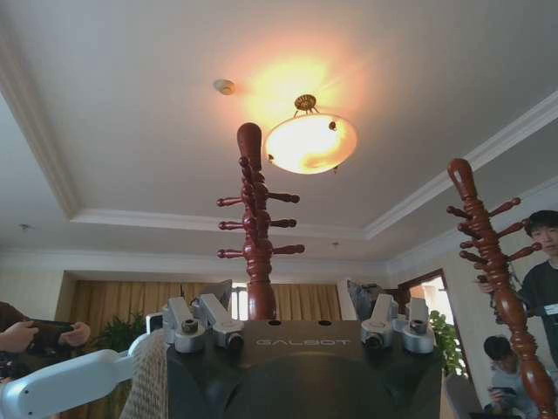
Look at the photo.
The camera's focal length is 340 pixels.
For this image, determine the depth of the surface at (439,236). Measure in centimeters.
about 453.2 cm

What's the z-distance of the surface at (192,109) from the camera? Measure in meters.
about 2.317 m

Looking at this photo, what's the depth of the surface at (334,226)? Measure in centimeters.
about 434.5 cm

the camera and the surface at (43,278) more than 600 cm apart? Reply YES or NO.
NO

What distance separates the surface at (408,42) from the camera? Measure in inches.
about 74.7 in

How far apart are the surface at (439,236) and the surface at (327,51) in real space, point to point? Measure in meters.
about 3.443 m

